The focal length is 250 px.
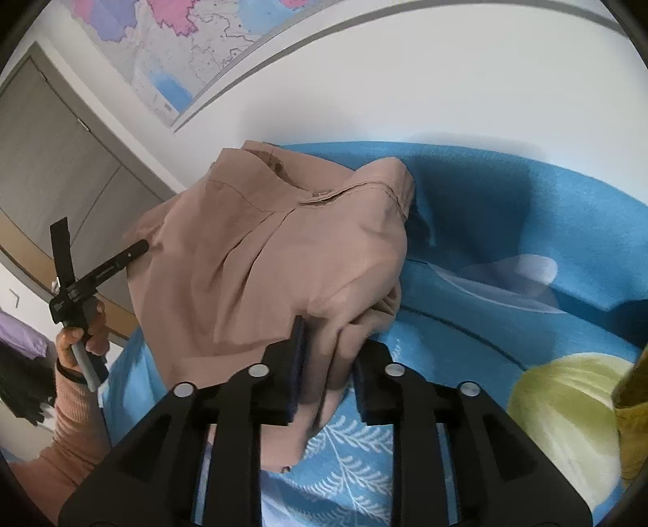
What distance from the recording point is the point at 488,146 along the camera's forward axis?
0.343 ft

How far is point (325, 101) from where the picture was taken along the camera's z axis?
0.500 ft

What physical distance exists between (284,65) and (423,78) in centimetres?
10.0

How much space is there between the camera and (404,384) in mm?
70

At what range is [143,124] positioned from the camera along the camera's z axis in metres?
0.50

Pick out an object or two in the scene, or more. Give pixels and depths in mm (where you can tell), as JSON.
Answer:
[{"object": "patterned sheet", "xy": [506, 226], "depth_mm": 121}, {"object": "yellow-green cloth", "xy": [563, 422]}]

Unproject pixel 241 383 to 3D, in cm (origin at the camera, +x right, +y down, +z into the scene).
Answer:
(-2.6, 3.7, 7.1)

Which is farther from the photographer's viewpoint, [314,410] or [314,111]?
[314,111]

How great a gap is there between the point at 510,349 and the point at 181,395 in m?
0.15

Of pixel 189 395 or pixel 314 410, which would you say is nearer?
pixel 189 395

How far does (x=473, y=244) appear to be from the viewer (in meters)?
0.15

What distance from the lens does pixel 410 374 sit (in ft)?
0.24

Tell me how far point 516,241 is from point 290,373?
0.471ft

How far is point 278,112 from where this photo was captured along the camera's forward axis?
19.4 centimetres

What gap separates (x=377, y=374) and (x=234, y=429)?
49 millimetres

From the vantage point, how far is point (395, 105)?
0.12m

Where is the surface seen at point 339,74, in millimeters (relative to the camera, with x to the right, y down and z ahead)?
(10, -119, 124)

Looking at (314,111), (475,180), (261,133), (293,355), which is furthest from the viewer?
(261,133)
